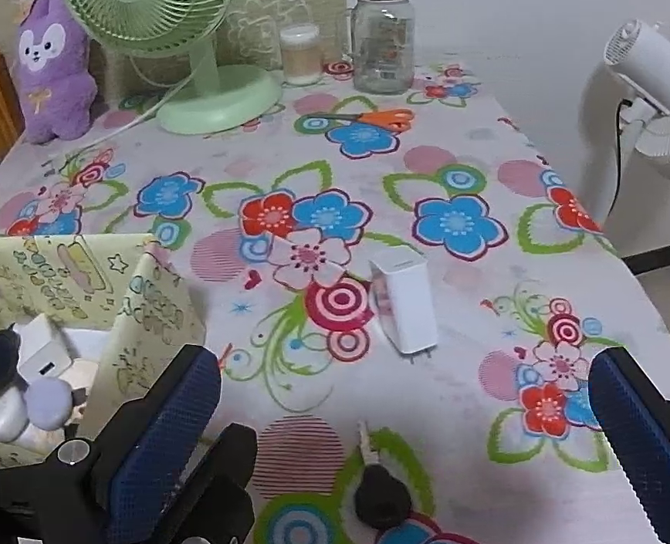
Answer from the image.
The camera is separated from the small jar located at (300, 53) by 23 in.
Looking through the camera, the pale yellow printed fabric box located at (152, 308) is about 10 in away.
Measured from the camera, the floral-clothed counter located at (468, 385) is 11 in away.
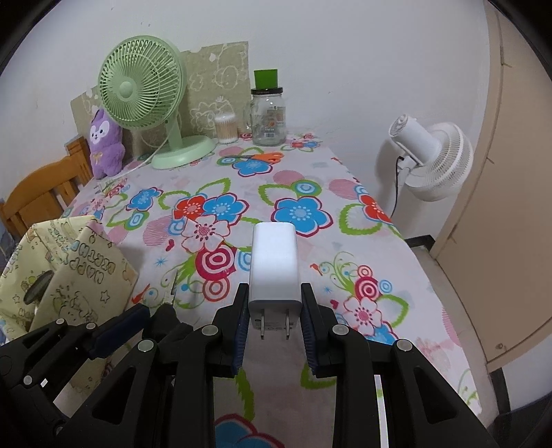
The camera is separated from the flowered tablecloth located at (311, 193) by 13 in.
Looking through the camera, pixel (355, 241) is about 10 in away.
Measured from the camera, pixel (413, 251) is 45 in away.
